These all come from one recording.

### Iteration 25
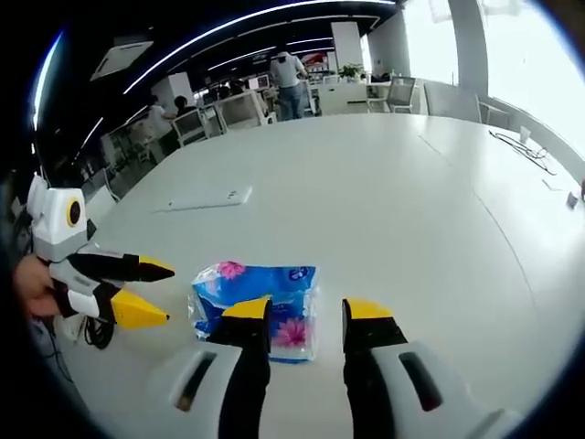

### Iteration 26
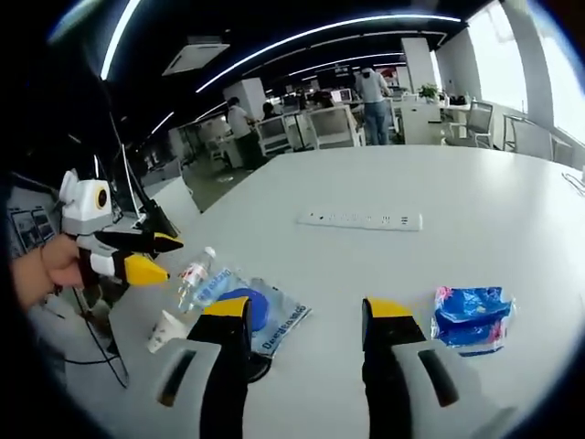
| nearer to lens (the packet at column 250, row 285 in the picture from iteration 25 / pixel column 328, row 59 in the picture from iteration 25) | The packet at column 250, row 285 in the picture from iteration 25. |
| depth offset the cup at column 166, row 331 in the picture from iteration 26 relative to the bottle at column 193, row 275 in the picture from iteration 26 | -0.12 m. |
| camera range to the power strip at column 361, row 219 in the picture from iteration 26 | 0.42 m. |
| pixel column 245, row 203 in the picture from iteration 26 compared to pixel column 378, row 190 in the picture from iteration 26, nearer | Pixel column 378, row 190 in the picture from iteration 26. |
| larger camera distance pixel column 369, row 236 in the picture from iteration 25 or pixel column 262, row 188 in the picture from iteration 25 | Pixel column 262, row 188 in the picture from iteration 25. |
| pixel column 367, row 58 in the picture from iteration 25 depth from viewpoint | 3.92 m. |
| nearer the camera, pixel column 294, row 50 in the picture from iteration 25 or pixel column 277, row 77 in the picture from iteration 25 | Pixel column 277, row 77 in the picture from iteration 25. |
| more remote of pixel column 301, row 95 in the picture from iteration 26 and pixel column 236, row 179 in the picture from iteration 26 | Pixel column 236, row 179 in the picture from iteration 26. |
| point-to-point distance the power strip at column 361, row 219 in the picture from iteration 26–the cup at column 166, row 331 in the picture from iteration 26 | 0.45 m. |
